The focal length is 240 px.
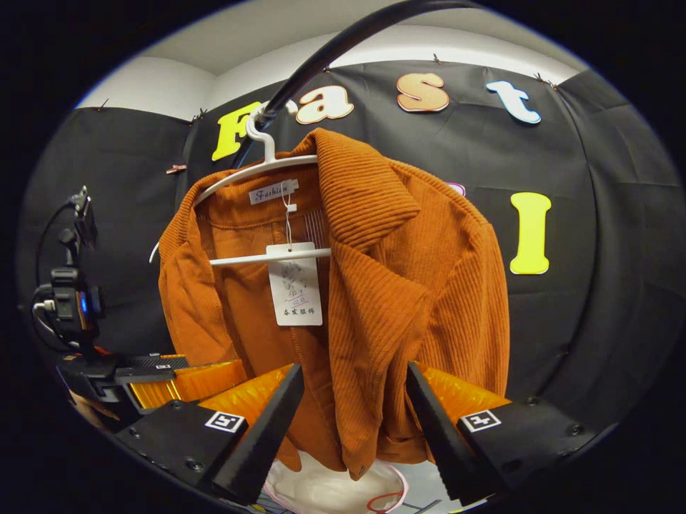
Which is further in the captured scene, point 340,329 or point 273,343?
point 273,343

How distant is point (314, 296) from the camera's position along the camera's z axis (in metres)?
0.211

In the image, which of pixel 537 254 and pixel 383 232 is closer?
pixel 383 232

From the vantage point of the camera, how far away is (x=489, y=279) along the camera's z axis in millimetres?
149

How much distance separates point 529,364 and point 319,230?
902mm

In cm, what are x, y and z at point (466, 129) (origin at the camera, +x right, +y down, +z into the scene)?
(39.6, -48.2, 55.1)

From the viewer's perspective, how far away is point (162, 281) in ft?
0.673

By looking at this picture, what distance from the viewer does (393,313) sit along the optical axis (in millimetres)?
116

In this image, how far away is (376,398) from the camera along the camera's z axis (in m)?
0.122

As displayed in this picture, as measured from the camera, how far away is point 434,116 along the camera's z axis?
0.580 metres

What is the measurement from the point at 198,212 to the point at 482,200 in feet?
2.208

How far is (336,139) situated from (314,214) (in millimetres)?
78

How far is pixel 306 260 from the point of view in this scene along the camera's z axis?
208mm

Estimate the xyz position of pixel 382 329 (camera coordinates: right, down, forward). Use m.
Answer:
(0.021, 0.044, 0.116)

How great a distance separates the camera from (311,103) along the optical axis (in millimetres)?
695

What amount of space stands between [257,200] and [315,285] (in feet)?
0.370
